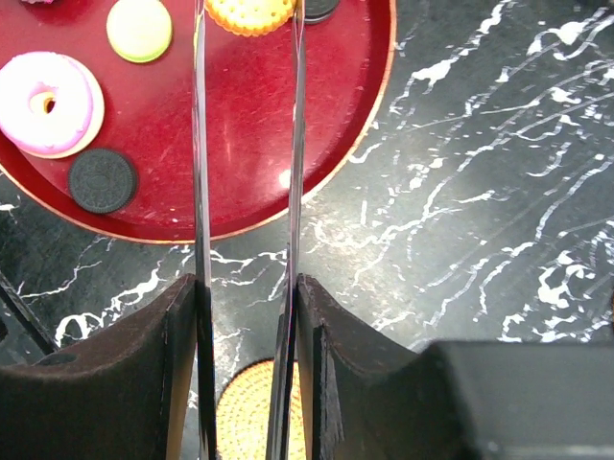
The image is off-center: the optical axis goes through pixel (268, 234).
- How is the pink toy donut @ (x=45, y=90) positioned relative to the gripper's fingertips? Answer with x, y, z in m, where the camera axes are x right, y down, z forward.
= (-0.139, -0.113, 0.123)
